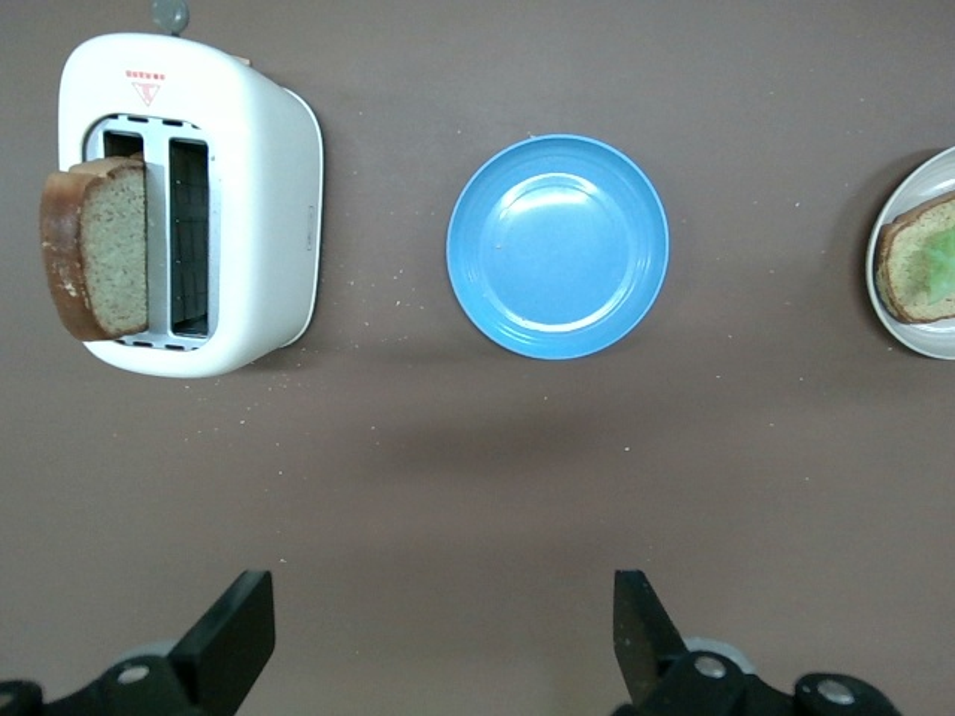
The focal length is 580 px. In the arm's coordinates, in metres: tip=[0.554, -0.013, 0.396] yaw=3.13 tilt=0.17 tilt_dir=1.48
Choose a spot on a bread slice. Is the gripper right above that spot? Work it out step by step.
Bread slice: pixel (94, 202)
Where the gripper would land: (476, 328)
Offset right in the picture ≈ -0.207 m
Offset up in the picture ≈ 0.114 m
Picture right, in the arm's axes = (cos(yaw), sin(yaw)) = (cos(3.13), sin(3.13)) = (-1.000, 0.012)
Picture up, in the arm's axes = (-sin(yaw), cos(yaw)) = (-0.012, -1.000)
Move = offset right * picture right + offset up * picture up = -0.207 * (-1.000, 0.012) + 0.114 * (-0.012, -1.000) = (0.206, -0.116) m
Target = tip + move = (0.554, -0.013) + (0.206, -0.116) = (0.760, -0.129) m
Length of the move = sqrt(0.206^2 + (-0.116)^2) = 0.236 m
Lined up (within 0.02 m)? 0.236 >= 0.02, so no
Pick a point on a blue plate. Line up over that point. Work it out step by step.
Blue plate: pixel (558, 237)
Where the gripper would land: (476, 328)
Offset right in the picture ≈ 0.077 m
Offset up in the picture ≈ 0.079 m
Picture right, in the arm's axes = (cos(yaw), sin(yaw)) = (cos(3.13), sin(3.13)) = (-1.000, 0.012)
Picture up, in the arm's axes = (-sin(yaw), cos(yaw)) = (-0.012, -1.000)
Move = offset right * picture right + offset up * picture up = 0.077 * (-1.000, 0.012) + 0.079 * (-0.012, -1.000) = (-0.078, -0.078) m
Target = tip + move = (0.554, -0.013) + (-0.078, -0.078) = (0.476, -0.091) m
Length of the move = sqrt((-0.078)^2 + (-0.078)^2) = 0.110 m
Lined up already (within 0.02 m)? 0.110 >= 0.02, so no
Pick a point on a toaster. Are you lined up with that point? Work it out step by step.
Toaster: pixel (227, 140)
Where the gripper would land: (476, 328)
Offset right in the picture ≈ -0.151 m
Offset up in the picture ≈ 0.151 m
Picture right, in the arm's axes = (cos(yaw), sin(yaw)) = (cos(3.13), sin(3.13)) = (-1.000, 0.012)
Picture up, in the arm's axes = (-sin(yaw), cos(yaw)) = (-0.012, -1.000)
Move = offset right * picture right + offset up * picture up = -0.151 * (-1.000, 0.012) + 0.151 * (-0.012, -1.000) = (0.149, -0.153) m
Target = tip + move = (0.554, -0.013) + (0.149, -0.153) = (0.703, -0.166) m
Length of the move = sqrt(0.149^2 + (-0.153)^2) = 0.214 m
Lined up (within 0.02 m)? 0.214 >= 0.02, so no
